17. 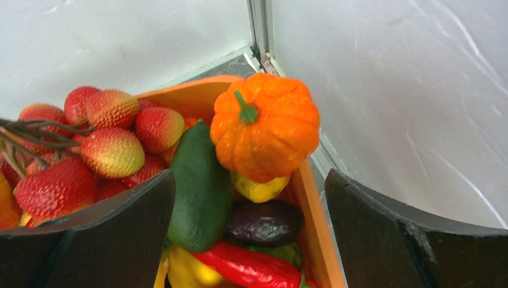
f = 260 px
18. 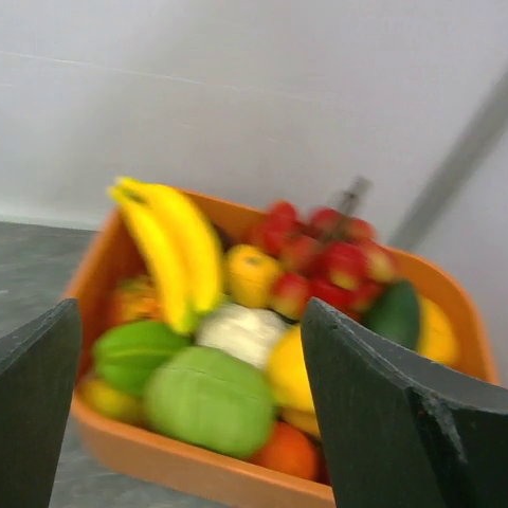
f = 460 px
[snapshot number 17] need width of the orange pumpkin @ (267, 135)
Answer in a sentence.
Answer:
The width of the orange pumpkin @ (267, 135) is 2.9 inches.
